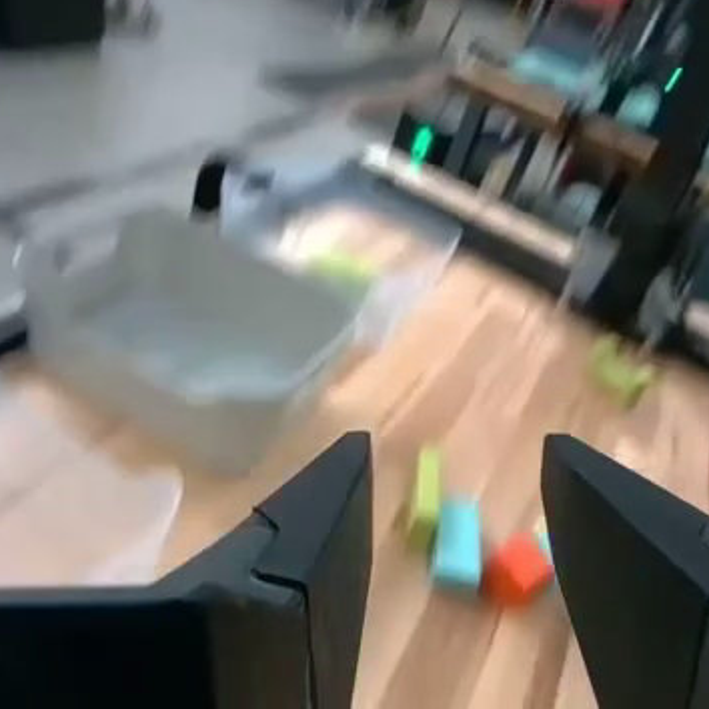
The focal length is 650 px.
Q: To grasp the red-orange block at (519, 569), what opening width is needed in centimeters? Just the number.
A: 4.3
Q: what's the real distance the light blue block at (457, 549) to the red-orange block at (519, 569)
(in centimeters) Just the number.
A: 4.1
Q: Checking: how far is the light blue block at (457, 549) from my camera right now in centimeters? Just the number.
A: 40.8
